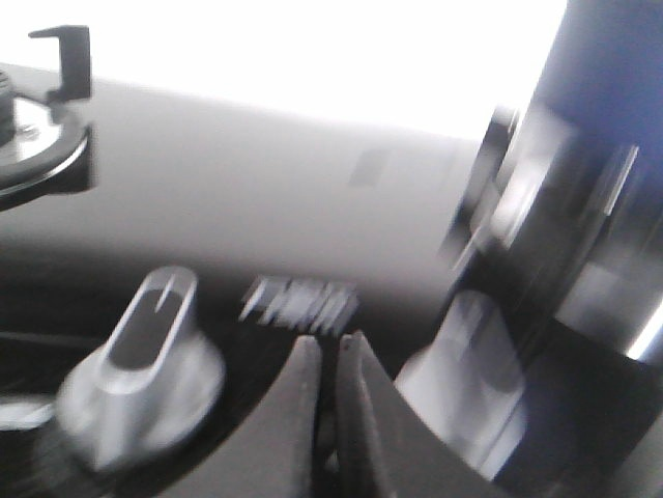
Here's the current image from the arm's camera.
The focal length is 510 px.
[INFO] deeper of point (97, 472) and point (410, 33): point (410, 33)
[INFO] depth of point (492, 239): 33.6 cm
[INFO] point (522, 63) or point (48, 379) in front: point (48, 379)
